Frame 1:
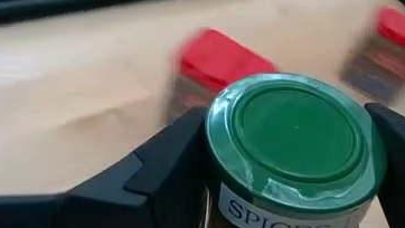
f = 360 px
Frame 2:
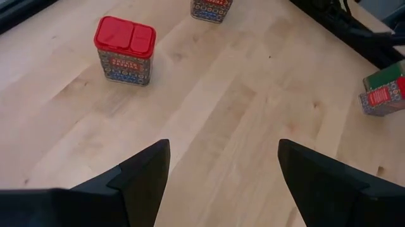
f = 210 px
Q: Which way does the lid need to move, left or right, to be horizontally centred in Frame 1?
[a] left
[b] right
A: a
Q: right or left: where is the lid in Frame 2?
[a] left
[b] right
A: a
